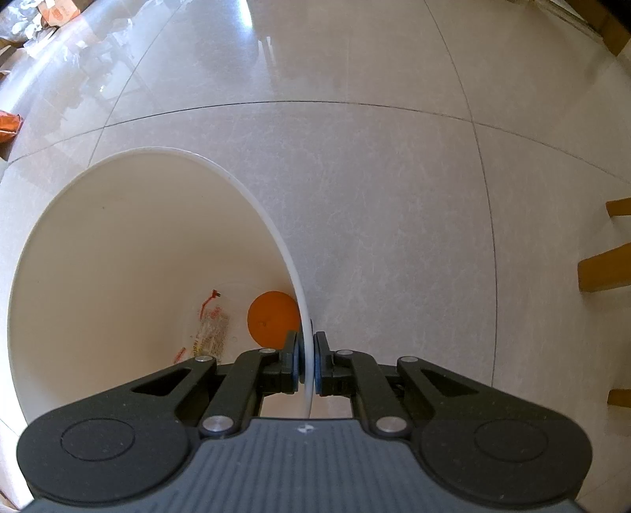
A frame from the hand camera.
Relative to the camera, the spot at (342, 26) sits at a depth of 475 millimetres.
The depth of the spot at (445, 282) is 367 millimetres.
A string stretched from the spot at (328, 308) to the spot at (342, 26) would measure 600 millimetres.
The spot at (228, 380) sits 78 millimetres from the camera.
Comparing the spot at (254, 47) and the spot at (463, 239), the smaller distance from the camera belongs to the spot at (463, 239).
distance from the spot at (463, 239) to the spot at (423, 104) is roughly 253 millimetres
